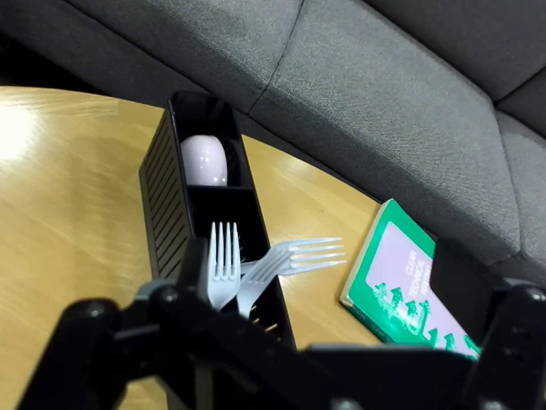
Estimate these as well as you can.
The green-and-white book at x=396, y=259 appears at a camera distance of 567mm.
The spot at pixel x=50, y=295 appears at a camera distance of 322mm.
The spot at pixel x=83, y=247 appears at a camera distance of 356mm.
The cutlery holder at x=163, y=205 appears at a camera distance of 341mm.
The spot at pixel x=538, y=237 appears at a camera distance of 1101mm.
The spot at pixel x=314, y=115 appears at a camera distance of 914mm.
